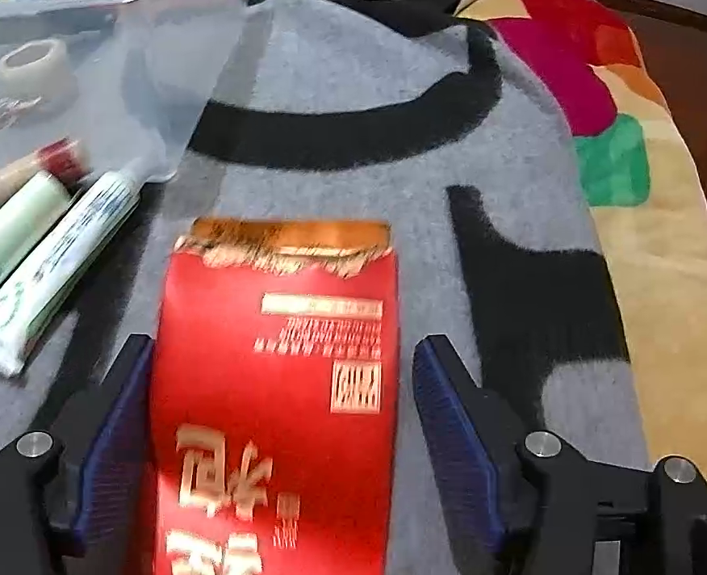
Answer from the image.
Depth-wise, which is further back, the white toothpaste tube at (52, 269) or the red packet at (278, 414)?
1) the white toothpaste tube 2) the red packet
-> 1
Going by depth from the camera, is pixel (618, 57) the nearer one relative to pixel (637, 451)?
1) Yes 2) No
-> 2
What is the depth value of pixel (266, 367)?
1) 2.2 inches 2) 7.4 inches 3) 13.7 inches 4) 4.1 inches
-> 4
